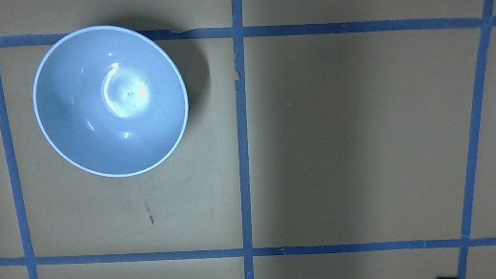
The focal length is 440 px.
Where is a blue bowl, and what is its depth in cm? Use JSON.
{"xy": [110, 95], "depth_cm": 43.9}
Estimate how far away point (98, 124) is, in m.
0.440
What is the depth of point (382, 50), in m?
0.435
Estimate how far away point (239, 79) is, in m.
0.442
